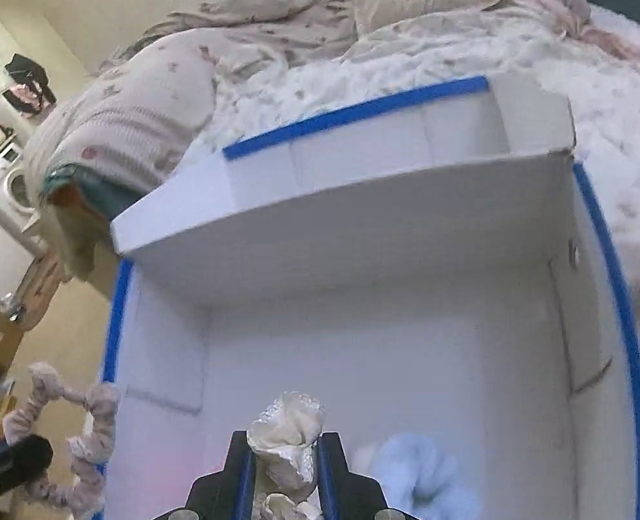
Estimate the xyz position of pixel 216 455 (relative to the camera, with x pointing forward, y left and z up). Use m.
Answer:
(0.313, 0.092, -0.173)

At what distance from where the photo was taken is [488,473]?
23.0 centimetres

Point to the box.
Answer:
(637, 414)

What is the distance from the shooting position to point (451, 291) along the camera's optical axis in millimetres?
310

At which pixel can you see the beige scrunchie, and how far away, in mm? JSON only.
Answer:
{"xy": [90, 446], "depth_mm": 153}

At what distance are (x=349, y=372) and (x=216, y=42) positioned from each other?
112.5 centimetres

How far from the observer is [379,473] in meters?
0.215

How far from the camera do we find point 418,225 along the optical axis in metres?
0.268

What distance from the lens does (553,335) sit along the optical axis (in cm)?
26.0

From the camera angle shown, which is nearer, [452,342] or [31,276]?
[452,342]

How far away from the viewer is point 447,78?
676 mm

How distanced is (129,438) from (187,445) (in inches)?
2.90

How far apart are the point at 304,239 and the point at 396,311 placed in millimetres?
98

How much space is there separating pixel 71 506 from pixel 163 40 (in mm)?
1215

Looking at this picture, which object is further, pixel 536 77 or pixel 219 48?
pixel 219 48

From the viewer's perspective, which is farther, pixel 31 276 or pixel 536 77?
pixel 31 276

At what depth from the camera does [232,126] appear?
0.812 metres

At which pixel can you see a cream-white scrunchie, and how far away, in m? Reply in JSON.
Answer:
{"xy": [289, 433], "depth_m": 0.105}

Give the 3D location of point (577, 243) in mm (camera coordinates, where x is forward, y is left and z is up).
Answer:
(213, -161, 19)

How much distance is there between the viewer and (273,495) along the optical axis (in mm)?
91
